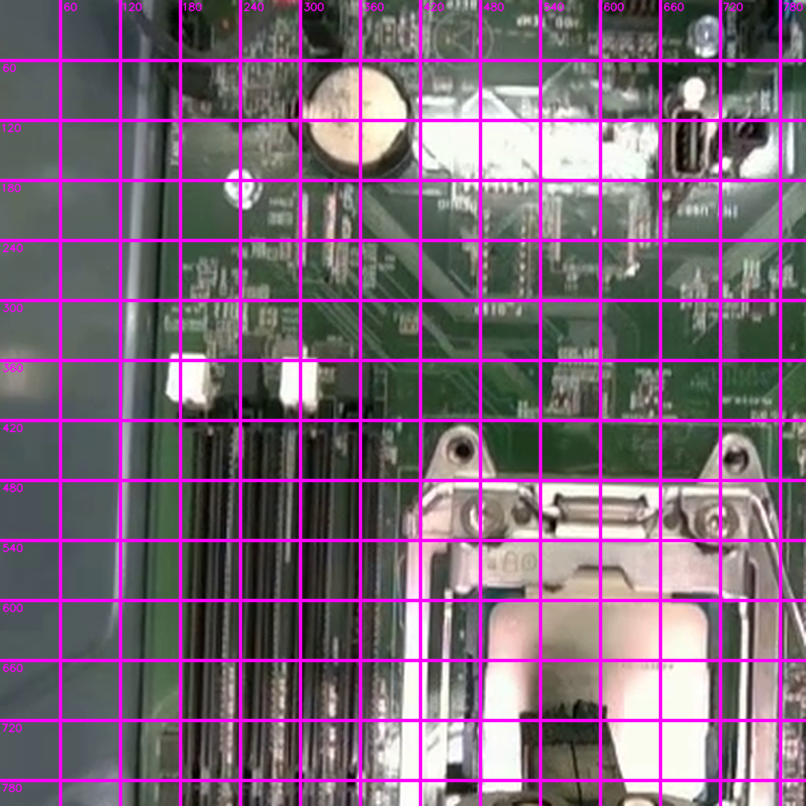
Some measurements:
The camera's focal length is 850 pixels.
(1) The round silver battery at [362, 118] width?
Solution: 23 mm.
